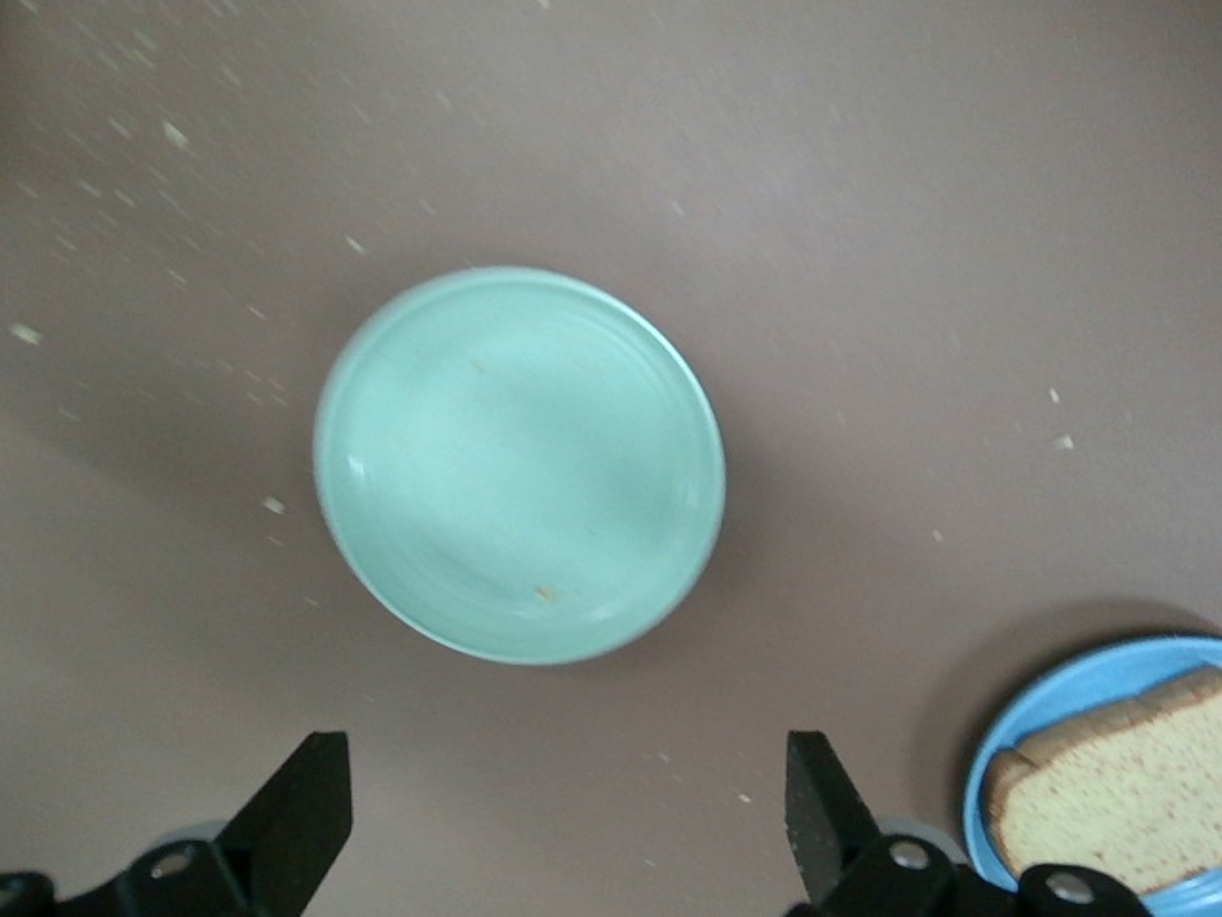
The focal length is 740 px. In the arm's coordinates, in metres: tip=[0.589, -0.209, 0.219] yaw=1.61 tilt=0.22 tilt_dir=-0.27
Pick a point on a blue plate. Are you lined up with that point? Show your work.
Blue plate: at (520, 467)
Spot straight below the gripper: (626, 460)
Error right in the picture ≈ -0.054 m
Error up in the picture ≈ -0.004 m
Picture right, in the arm's axes = (cos(yaw), sin(yaw)) = (cos(1.61), sin(1.61)) = (-0.039, 0.999)
Picture up, in the arm's axes = (-sin(yaw), cos(yaw)) = (-0.999, -0.039)
Move = error right × picture right + error up × picture up = -0.054 × (-0.039, 0.999) + (-0.004) × (-0.999, -0.039) = (0.006, -0.054) m
New position = tip + move = (0.589, -0.209) + (0.006, -0.054) = (0.595, -0.263) m
Length of the move = √(0.006² + (-0.054)²) = 0.054 m
Lined up (within 0.02 m)? 0.054 ≥ 0.02, so no
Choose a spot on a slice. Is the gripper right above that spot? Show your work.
Slice: at (1114, 791)
Spot straight below the gripper: (626, 460)
Error right in the picture ≈ 0.256 m
Error up in the picture ≈ -0.174 m
Picture right, in the arm's axes = (cos(yaw), sin(yaw)) = (cos(1.61), sin(1.61)) = (-0.039, 0.999)
Picture up, in the arm's axes = (-sin(yaw), cos(yaw)) = (-0.999, -0.039)
Move = error right × picture right + error up × picture up = 0.256 × (-0.039, 0.999) + (-0.174) × (-0.999, -0.039) = (0.164, 0.263) m
New position = tip + move = (0.589, -0.209) + (0.164, 0.263) = (0.753, 0.054) m
Length of the move = √(0.164² + 0.263²) = 0.310 m
Lined up (within 0.02 m)? 0.310 ≥ 0.02, so no
